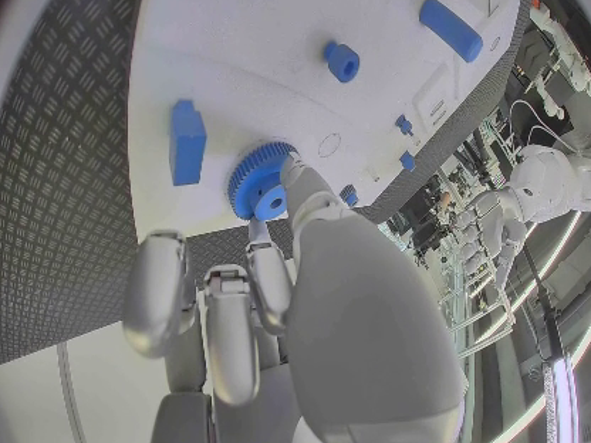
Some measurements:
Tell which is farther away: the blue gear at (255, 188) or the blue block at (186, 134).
the blue gear
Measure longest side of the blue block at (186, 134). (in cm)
3.1 centimetres
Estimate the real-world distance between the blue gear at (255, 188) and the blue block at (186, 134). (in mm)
71 millimetres
